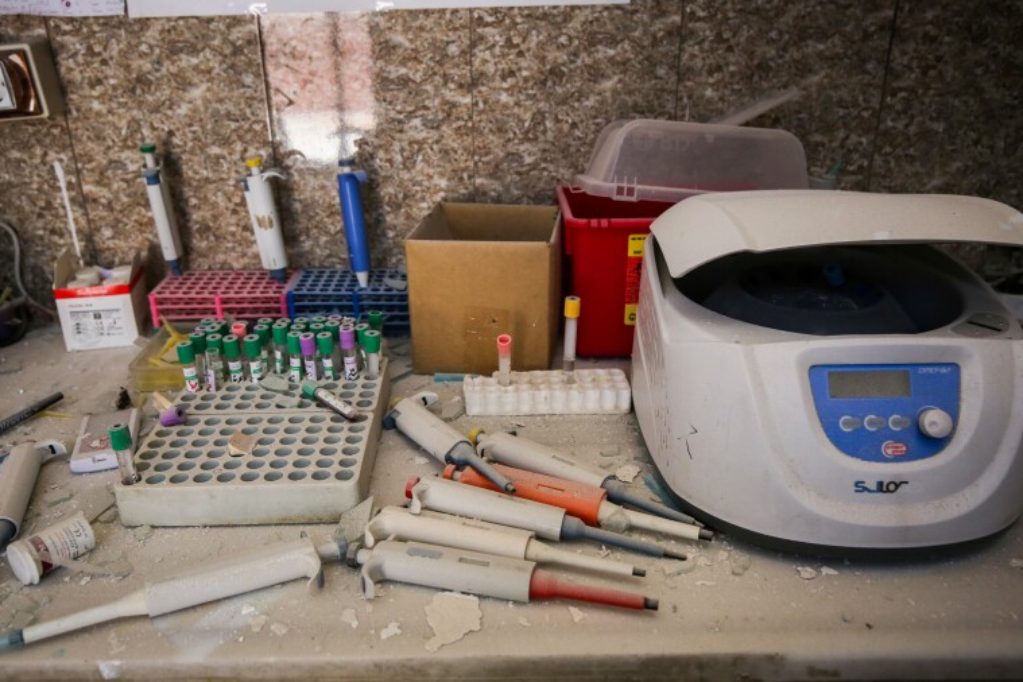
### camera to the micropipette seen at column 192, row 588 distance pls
60.3 centimetres

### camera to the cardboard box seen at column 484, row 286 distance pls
84.2 centimetres

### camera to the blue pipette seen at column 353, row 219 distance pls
94.8 centimetres

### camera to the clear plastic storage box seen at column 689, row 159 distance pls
87.3 centimetres

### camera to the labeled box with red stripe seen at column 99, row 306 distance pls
95.7 centimetres

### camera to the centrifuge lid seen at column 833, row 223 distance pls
61.4 centimetres

